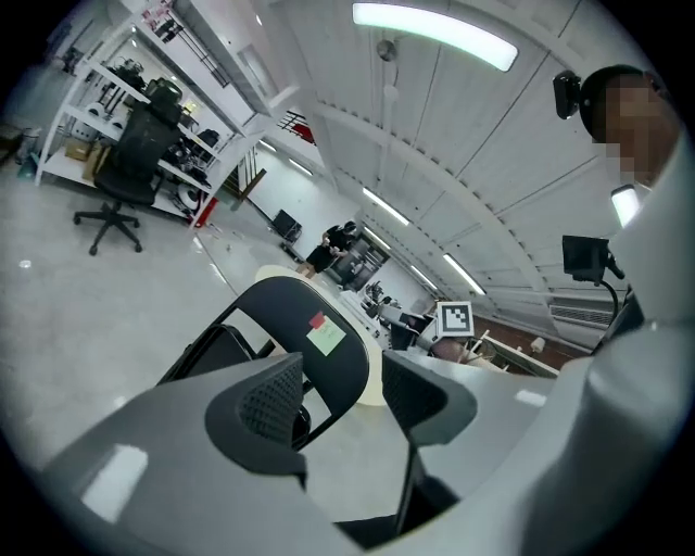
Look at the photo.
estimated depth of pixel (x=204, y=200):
1.69 metres
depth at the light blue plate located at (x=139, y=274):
not found
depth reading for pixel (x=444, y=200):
2.29 metres
